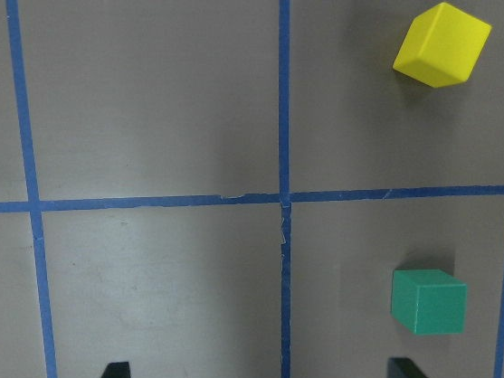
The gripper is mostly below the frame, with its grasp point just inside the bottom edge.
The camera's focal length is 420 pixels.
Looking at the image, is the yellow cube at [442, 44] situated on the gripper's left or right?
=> Right
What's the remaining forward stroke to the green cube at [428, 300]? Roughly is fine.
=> 23 cm
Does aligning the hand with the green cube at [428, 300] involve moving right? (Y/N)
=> Y
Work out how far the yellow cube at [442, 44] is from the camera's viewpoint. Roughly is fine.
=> 35 cm
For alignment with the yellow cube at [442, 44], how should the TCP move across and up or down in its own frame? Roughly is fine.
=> Right: 17 cm / up: 18 cm
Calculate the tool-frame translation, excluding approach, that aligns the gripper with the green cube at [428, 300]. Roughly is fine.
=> Right: 18 cm / down: 4 cm
